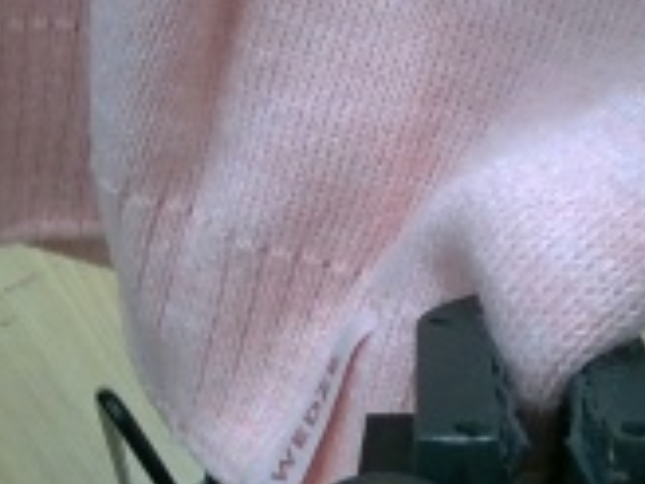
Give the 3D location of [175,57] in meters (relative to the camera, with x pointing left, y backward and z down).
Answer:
(0.023, -0.143, -0.029)

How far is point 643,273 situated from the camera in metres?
0.087

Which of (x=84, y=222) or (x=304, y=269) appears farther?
(x=84, y=222)

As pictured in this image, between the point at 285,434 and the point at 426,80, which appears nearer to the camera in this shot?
the point at 426,80

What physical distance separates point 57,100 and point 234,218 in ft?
0.142

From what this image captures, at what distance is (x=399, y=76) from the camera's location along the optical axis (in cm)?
13.8

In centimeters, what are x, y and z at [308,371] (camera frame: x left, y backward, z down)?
(0.2, -15.8, 2.4)

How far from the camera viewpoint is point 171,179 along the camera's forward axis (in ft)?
0.504

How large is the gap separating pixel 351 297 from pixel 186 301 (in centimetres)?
3.1

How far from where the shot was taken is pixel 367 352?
0.144m

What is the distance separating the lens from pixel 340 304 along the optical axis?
15.5cm

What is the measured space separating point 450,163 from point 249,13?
41mm

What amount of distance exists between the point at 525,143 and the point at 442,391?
0.045 metres

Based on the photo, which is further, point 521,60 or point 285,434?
point 285,434

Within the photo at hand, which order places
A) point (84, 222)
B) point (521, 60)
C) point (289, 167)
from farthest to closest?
1. point (84, 222)
2. point (289, 167)
3. point (521, 60)

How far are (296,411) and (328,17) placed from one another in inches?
2.71

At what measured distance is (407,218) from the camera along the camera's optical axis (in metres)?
0.145

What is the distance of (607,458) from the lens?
0.242 feet

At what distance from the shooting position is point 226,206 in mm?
155

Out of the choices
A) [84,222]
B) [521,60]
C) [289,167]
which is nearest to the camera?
[521,60]

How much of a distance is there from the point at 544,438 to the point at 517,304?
0.015 metres

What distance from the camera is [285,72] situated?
0.145 m

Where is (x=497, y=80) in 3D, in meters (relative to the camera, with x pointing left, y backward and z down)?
(-0.026, -0.127, -0.024)
